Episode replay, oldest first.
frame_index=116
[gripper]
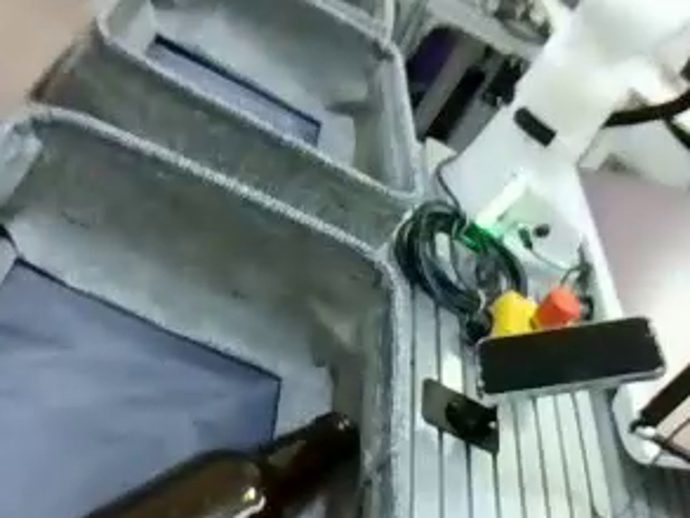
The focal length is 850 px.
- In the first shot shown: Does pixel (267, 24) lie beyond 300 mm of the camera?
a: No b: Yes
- b
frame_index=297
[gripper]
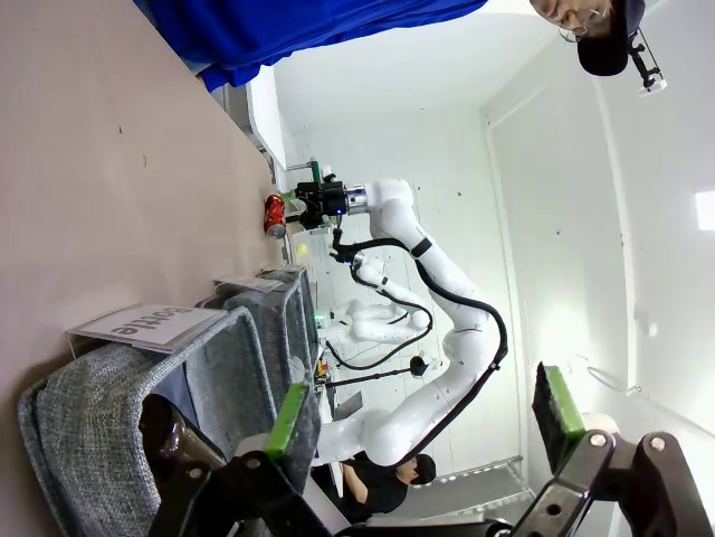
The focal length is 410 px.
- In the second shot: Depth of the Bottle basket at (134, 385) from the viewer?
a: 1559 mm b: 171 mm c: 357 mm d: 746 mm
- b
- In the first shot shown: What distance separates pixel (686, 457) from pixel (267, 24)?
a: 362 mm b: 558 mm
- b
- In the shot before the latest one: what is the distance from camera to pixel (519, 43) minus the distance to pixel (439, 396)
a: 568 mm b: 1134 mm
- b
